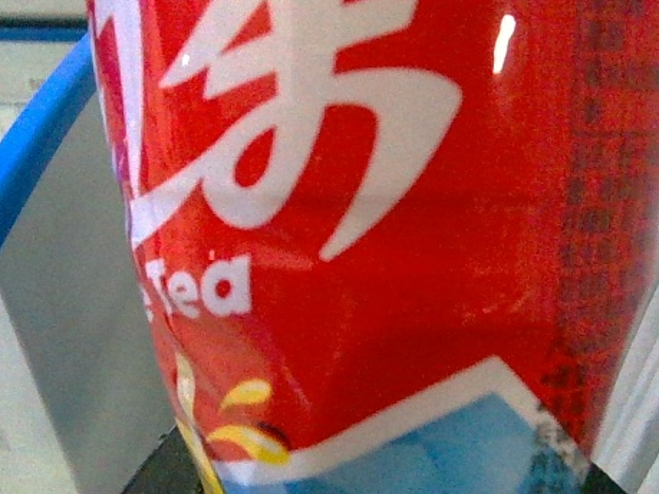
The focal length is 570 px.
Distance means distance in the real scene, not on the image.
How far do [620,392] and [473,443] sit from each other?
51.2 centimetres

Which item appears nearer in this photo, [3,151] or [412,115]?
[412,115]

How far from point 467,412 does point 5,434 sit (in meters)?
0.420

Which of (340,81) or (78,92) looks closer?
(340,81)

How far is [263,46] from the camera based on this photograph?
0.196 feet

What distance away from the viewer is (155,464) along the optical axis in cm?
7.4

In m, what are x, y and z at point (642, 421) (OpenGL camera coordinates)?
(0.253, -0.141, -0.474)

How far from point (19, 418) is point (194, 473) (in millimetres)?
373

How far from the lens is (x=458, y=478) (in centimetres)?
6.5

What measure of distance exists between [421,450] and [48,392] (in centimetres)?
37.9

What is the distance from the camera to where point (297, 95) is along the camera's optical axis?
60 mm

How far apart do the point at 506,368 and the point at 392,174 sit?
0.99 inches

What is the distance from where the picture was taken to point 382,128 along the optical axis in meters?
0.060

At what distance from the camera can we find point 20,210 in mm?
332

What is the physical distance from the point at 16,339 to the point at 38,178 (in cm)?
10.0

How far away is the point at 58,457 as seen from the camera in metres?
0.403

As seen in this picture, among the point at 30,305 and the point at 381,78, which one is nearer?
the point at 381,78

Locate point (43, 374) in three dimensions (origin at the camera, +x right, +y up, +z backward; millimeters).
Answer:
(-190, -84, -369)

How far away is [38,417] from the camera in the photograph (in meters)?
0.378

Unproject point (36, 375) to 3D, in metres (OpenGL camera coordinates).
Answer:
(-0.191, -0.084, -0.361)

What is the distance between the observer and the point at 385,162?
0.061 metres
